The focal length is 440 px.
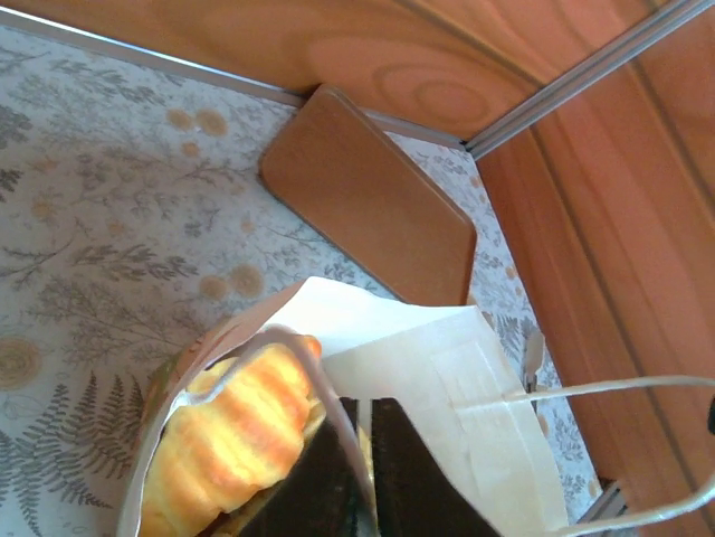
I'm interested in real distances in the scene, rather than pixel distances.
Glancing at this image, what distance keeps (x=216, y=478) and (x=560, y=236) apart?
0.82 metres

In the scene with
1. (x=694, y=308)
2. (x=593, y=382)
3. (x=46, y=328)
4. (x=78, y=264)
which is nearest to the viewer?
(x=46, y=328)

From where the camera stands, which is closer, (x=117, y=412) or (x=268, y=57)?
(x=117, y=412)

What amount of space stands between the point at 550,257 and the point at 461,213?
0.23 meters

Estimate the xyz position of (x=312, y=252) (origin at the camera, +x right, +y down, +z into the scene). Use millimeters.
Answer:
(-57, -19, 545)

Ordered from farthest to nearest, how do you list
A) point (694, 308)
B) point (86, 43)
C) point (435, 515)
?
point (694, 308)
point (86, 43)
point (435, 515)

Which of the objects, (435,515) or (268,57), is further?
(268,57)

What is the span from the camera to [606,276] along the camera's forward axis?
80.8 cm

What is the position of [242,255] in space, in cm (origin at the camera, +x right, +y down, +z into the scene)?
(-12.6, -1.3, 48.0)

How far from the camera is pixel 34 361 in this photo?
325 millimetres

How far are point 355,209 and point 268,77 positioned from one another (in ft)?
0.75

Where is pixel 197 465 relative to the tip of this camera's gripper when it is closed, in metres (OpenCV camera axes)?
(-0.088, 0.074, 0.137)

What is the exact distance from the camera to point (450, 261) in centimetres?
72.7

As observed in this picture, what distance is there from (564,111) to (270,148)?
2.035ft

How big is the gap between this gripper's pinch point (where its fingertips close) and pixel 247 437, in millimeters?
171

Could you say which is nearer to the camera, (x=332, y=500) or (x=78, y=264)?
(x=332, y=500)

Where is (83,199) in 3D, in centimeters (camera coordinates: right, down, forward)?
(-25.0, -6.1, 39.2)

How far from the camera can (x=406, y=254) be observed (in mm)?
658

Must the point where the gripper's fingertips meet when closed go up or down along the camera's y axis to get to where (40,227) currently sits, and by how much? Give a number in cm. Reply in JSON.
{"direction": "up", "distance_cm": 6.6}

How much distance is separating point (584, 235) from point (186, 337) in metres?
0.75

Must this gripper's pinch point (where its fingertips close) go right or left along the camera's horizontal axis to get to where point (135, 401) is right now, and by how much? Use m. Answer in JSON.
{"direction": "left", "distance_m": 0.186}

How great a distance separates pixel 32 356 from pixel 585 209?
0.87 m

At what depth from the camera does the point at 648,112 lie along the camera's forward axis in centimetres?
75.4

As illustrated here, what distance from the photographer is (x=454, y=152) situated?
898 mm

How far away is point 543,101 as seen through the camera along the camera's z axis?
0.87 meters

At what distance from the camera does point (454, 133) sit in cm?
94.8

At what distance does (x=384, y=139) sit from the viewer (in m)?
0.73
